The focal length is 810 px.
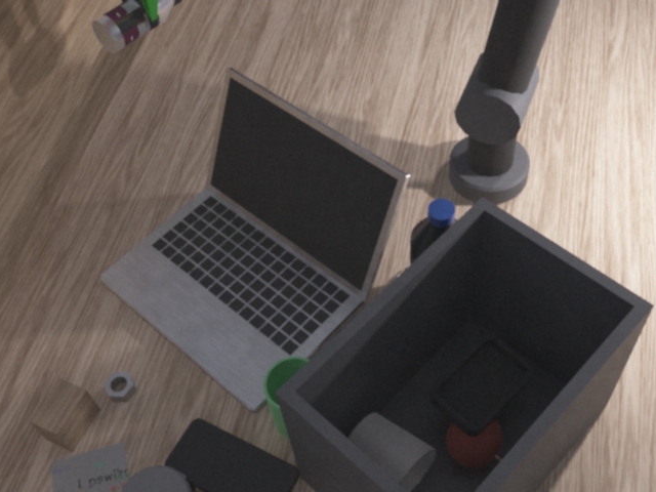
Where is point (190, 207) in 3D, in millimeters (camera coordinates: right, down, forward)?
(-194, -54, 1137)

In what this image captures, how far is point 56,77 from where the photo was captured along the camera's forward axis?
1294mm

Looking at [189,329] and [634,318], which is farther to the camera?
[189,329]

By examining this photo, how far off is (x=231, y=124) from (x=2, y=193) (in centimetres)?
37.9

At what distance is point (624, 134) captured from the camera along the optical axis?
1.167m

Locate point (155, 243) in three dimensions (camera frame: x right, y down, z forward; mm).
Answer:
(-236, -3, 1103)

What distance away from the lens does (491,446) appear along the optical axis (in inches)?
33.71

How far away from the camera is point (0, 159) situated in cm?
118.0

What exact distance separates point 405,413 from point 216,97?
0.608 m

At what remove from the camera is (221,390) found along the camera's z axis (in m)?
0.980

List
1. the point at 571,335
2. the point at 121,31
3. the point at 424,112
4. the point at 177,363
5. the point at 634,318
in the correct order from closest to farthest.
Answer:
the point at 634,318 < the point at 571,335 < the point at 177,363 < the point at 121,31 < the point at 424,112

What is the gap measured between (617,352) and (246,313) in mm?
466

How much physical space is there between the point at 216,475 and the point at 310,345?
0.620 ft

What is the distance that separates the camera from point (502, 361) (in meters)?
0.901

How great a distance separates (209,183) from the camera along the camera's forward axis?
1148 mm

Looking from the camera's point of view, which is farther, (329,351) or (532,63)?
(532,63)

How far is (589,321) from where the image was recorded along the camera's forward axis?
2.698ft
